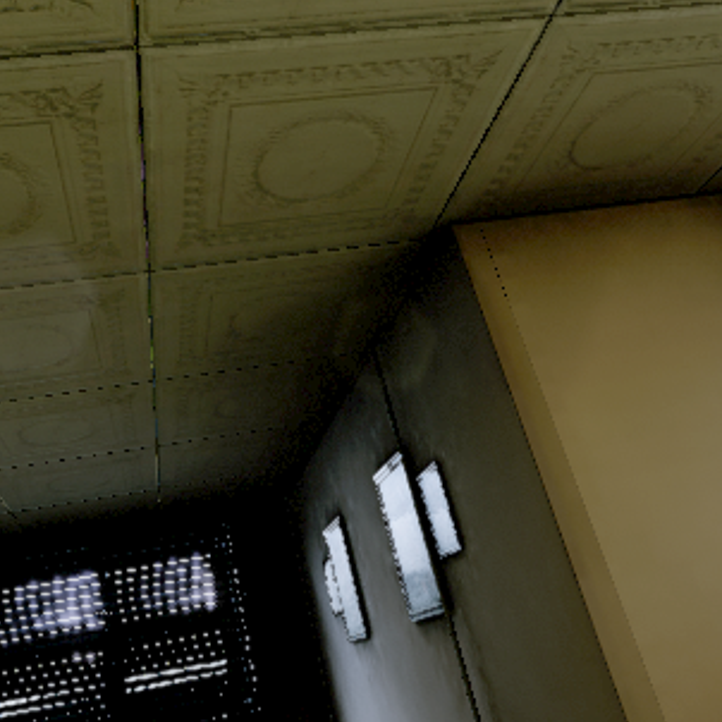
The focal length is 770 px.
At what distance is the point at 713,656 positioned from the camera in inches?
91.1

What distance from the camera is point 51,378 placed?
3.09 meters

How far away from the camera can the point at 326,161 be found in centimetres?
220

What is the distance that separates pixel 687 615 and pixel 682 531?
0.23 meters

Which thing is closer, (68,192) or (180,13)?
(180,13)

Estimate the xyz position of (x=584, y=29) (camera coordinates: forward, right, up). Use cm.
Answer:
(200, 54, 83)

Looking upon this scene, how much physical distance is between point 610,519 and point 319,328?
1.40 m

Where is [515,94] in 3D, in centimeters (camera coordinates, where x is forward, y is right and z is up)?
(216, 41, 73)

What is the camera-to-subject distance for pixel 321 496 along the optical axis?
516 centimetres

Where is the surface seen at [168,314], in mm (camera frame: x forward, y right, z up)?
(2820, -738, 180)

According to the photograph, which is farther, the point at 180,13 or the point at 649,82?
the point at 649,82

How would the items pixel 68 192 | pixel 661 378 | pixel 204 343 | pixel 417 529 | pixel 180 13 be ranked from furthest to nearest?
pixel 417 529, pixel 204 343, pixel 661 378, pixel 68 192, pixel 180 13

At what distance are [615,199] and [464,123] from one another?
0.91 meters

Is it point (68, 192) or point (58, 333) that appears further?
point (58, 333)

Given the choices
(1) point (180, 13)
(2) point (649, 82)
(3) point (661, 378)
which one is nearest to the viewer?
(1) point (180, 13)

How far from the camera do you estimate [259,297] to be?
289 centimetres

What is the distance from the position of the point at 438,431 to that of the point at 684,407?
862 mm

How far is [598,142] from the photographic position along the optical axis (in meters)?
2.51

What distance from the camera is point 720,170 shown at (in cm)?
290

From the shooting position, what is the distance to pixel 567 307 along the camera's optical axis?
2681mm

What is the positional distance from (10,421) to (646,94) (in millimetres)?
2884

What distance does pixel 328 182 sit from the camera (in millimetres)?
2306

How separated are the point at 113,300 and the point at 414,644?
2.22 m
